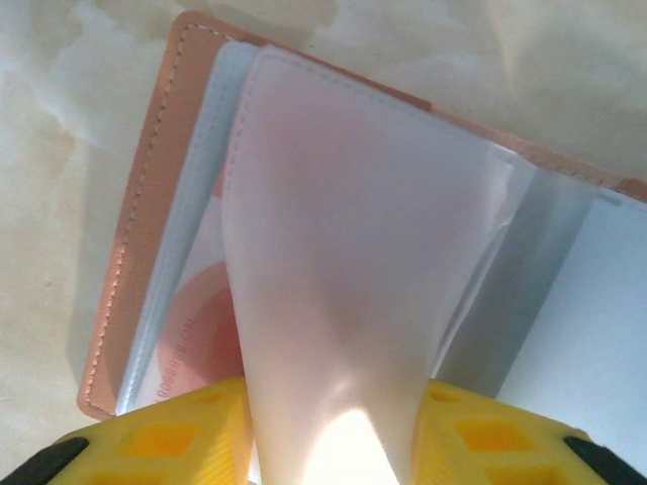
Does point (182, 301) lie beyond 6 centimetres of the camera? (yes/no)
yes
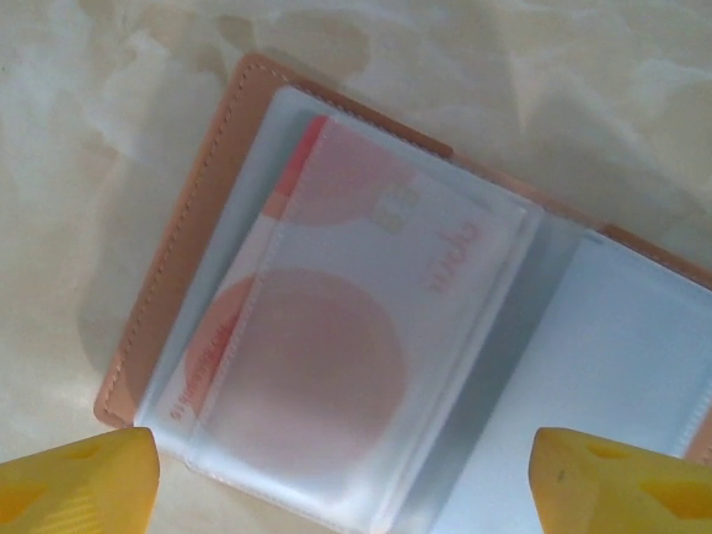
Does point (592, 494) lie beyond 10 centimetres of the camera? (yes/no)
no
